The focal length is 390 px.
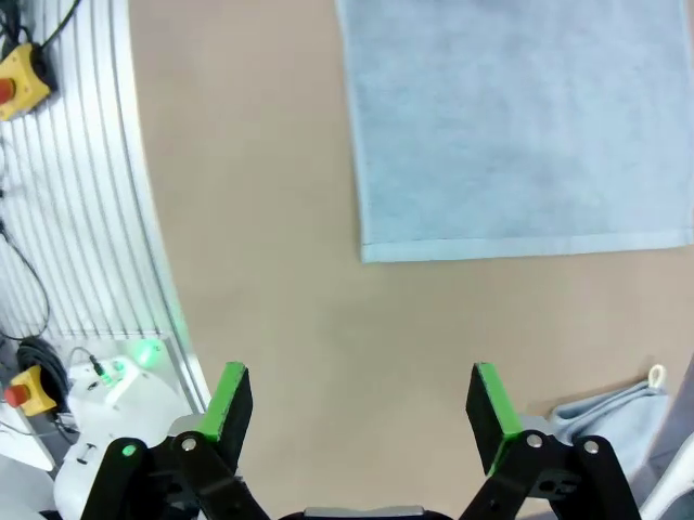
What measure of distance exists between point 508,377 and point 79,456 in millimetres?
510

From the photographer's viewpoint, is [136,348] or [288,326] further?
[136,348]

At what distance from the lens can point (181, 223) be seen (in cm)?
30.3

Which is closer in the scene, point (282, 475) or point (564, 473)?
point (564, 473)

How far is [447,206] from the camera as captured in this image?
29.4 centimetres

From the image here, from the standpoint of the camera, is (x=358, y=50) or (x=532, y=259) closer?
(x=358, y=50)

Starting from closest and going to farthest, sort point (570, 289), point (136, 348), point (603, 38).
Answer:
point (603, 38) < point (570, 289) < point (136, 348)

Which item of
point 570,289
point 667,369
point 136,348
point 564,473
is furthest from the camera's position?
point 136,348

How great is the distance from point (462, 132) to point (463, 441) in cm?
32.0

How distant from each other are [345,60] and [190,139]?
0.131 m

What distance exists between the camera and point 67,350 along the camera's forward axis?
1.742ft

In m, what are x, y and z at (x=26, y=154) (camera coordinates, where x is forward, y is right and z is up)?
(0.410, -0.464, 0.164)

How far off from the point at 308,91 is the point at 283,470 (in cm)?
40.2

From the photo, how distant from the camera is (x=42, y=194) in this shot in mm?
434

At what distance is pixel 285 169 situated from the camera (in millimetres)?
285

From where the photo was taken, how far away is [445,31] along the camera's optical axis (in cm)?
24.2

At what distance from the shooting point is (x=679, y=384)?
14.84 inches

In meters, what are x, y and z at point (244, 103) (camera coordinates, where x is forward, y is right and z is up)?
(0.265, -0.077, 0.121)

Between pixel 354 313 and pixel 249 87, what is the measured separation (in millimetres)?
201

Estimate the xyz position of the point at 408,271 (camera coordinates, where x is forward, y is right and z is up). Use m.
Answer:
(0.316, 0.048, -0.003)

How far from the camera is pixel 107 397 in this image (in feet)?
1.518

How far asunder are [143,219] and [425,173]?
35.5 centimetres

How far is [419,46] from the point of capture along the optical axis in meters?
0.248
